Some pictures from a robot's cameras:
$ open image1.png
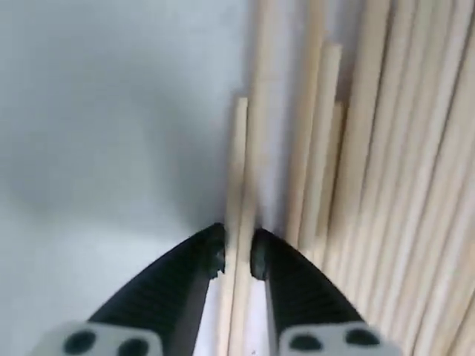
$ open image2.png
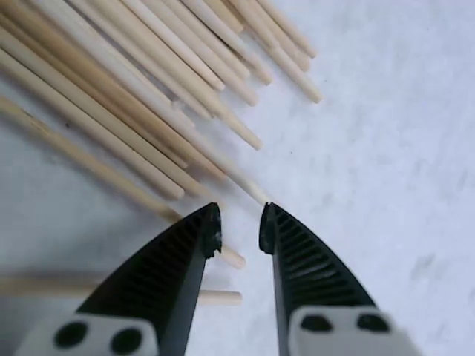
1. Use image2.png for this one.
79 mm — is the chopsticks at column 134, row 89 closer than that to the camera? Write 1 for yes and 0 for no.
0
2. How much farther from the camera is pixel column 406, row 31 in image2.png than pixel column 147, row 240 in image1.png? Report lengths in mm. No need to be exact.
41 mm.
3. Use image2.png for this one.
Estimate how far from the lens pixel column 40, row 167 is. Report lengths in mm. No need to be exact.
About 128 mm.
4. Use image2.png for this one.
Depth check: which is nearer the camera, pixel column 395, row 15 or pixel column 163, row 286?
Pixel column 163, row 286.
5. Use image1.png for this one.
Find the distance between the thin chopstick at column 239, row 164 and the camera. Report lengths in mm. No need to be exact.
About 132 mm.
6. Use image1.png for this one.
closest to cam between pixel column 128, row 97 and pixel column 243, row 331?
Pixel column 128, row 97.
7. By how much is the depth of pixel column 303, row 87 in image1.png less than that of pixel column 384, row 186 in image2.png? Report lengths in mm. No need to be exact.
57 mm.
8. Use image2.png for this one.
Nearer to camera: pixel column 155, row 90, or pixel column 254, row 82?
Pixel column 155, row 90.
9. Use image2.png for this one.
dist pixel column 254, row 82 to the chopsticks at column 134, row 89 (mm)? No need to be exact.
About 55 mm.
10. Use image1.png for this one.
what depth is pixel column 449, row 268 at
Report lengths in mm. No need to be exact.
About 154 mm.
